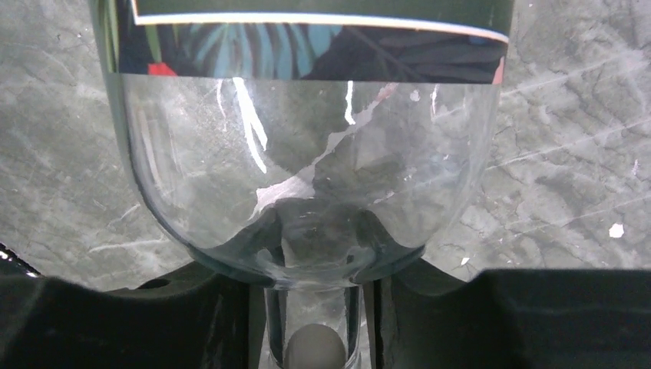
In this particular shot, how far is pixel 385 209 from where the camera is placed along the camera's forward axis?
7.3cm

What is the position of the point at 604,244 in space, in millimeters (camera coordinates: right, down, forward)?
(126, 28, 152)

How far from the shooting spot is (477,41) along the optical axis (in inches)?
2.46

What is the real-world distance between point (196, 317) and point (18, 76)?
0.466 feet

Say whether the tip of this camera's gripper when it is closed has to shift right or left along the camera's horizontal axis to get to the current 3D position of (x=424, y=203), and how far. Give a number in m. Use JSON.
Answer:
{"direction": "right", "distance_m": 0.026}

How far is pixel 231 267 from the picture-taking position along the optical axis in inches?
3.05

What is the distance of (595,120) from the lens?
135mm

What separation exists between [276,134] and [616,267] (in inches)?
7.04

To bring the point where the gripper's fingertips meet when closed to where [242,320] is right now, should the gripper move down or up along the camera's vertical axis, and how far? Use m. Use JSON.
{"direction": "down", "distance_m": 0.024}

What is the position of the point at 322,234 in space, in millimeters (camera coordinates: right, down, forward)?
(-2, 11, 73)

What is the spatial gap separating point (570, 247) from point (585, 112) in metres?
0.062

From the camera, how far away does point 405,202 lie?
73 mm

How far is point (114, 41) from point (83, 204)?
0.121 m

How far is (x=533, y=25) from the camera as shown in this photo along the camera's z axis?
0.409ft

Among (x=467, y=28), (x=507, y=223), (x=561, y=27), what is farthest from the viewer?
(x=507, y=223)

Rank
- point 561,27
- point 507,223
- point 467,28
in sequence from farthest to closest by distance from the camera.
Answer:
point 507,223 > point 561,27 > point 467,28

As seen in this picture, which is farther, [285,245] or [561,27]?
[561,27]

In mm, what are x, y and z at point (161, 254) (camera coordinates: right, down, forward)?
(-83, 35, 161)

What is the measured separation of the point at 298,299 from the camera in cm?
16.0

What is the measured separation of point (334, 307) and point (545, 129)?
123 millimetres

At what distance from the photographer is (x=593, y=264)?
0.156 m

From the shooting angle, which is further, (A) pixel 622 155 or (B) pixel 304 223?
(A) pixel 622 155

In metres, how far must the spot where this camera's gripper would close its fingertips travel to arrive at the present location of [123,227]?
0.093

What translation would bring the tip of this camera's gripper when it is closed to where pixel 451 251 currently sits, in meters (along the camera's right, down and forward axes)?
(0.062, 0.013, 0.006)

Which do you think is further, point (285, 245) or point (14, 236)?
point (14, 236)

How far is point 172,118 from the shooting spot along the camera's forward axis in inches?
2.54

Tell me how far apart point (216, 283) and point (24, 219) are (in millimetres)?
142
